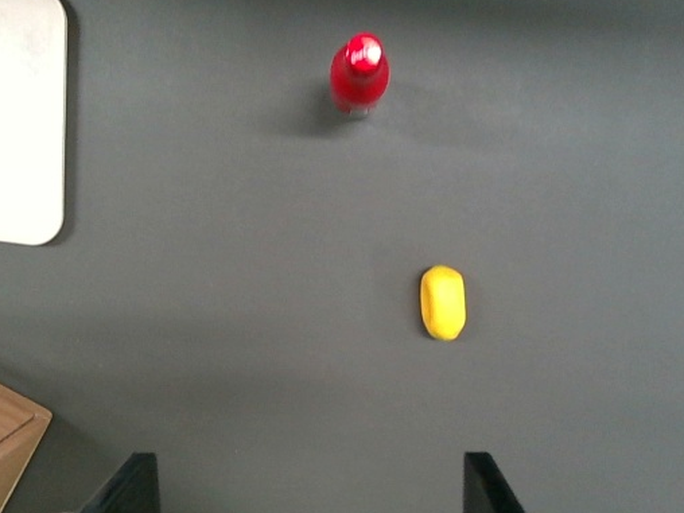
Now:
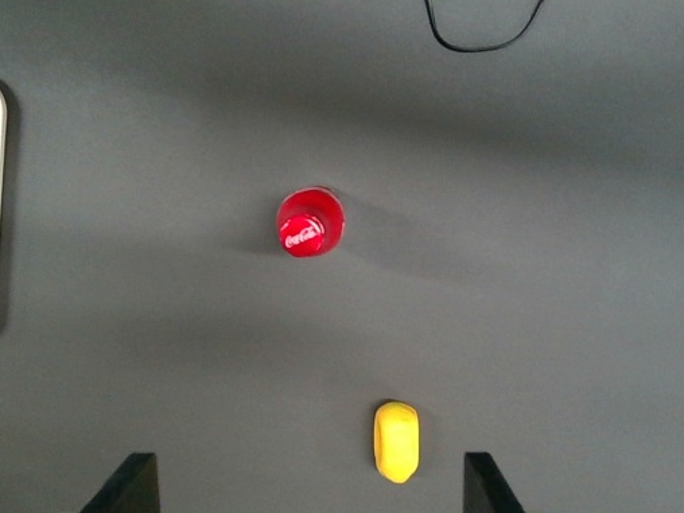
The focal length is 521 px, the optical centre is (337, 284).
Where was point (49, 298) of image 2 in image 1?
[113, 196]
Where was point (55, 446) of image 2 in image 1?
[125, 340]
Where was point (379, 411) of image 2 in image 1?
[424, 276]
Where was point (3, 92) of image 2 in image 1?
[63, 3]
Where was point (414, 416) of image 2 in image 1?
[457, 273]
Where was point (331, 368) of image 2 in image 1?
[377, 240]
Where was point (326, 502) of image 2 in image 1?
[380, 373]
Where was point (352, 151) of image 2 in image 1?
[381, 34]
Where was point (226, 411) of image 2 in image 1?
[282, 291]
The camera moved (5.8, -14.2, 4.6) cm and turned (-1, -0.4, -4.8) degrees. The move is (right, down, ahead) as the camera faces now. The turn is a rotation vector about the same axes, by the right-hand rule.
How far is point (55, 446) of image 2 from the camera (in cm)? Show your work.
Match in image 1: (125, 340)
Lens distortion: small
Corrected for the turn = (125, 340) rotated by (1, 0.4, 4.8) degrees = (126, 313)
Disparity in y = 313 - 446 = -133 px
Pixels from centre = 313 - 284 = 29 px
Depth = (focal length × move down - pixels from centre × move ahead) / disparity = (521 × (-14.2) - 29 × 4.6) / (-133) = (-7398.2 - 133.4) / (-133) = -7531.6 / (-133) = 56.6 cm
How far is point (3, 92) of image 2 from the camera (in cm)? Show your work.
Match in image 1: (63, 3)
Lens distortion: small
Corrected for the turn = (63, 3) rotated by (1, 0.4, 4.8) degrees = (90, -30)
Disparity in y = -30 - 92 = -122 px
Pixels from centre = -30 - 284 = -314 px
Depth = (focal length × move down - pixels from centre × move ahead) / disparity = (521 × (-14.2) - (-314) × 4.6) / (-122) = (-7398.2 - (-1444.4)) / (-122) = -5953.8 / (-122) = 48.8 cm
